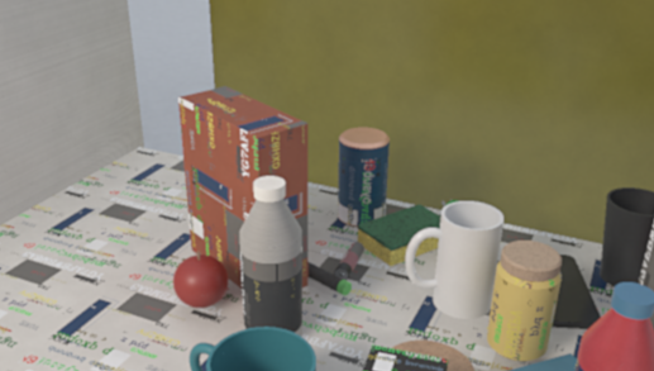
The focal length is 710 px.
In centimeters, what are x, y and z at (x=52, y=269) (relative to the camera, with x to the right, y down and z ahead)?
(-33.5, 10.2, 86.4)

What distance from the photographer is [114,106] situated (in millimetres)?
1128

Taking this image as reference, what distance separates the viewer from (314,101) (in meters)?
1.340

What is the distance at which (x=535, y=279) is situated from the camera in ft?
2.210

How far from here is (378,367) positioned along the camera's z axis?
60.7 cm

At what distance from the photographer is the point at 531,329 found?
69.6cm

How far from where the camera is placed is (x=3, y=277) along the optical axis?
845 mm

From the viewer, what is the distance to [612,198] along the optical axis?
0.842 meters

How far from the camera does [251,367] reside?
2.126ft

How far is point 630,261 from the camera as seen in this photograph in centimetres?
82.0

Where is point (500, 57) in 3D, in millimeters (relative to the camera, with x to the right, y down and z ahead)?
(280, -206, 1163)

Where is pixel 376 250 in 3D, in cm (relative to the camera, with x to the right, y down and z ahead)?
(6.2, 8.1, 89.1)
